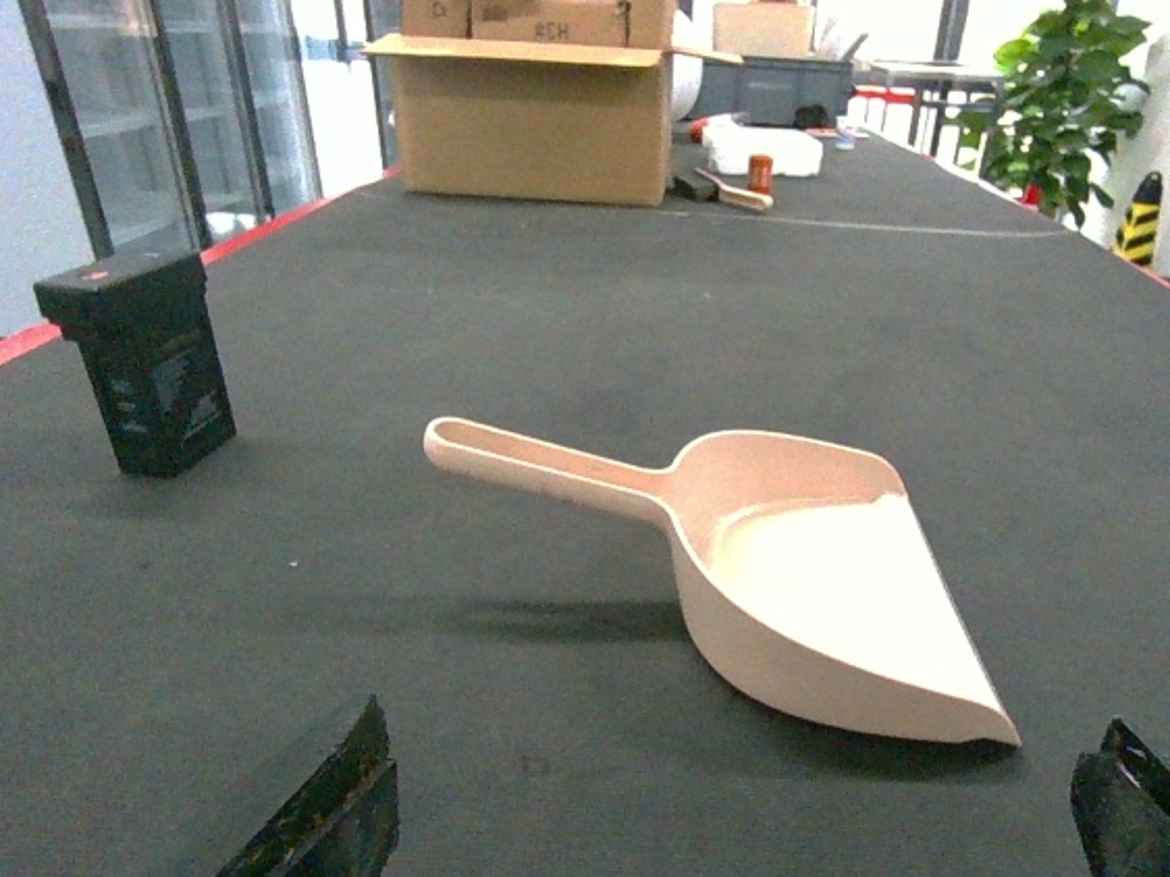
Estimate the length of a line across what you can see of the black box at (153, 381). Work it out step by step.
Physical span ≈ 13.9 cm
Edge pixels: (111, 258), (183, 469)
Span in pixels = √((183 - 111)² + (469 - 258)²) = 223 px
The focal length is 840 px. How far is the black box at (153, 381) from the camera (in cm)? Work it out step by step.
Distance = focal length · physical span / span in pixels = 840 · 13.9 / 223 = 52.4 cm
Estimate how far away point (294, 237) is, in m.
1.263
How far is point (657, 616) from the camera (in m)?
0.449
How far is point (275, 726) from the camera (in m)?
0.371
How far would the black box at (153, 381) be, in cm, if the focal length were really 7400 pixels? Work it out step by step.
Distance = focal length · physical span / span in pixels = 7400 · 13.9 / 223 = 461.3 cm
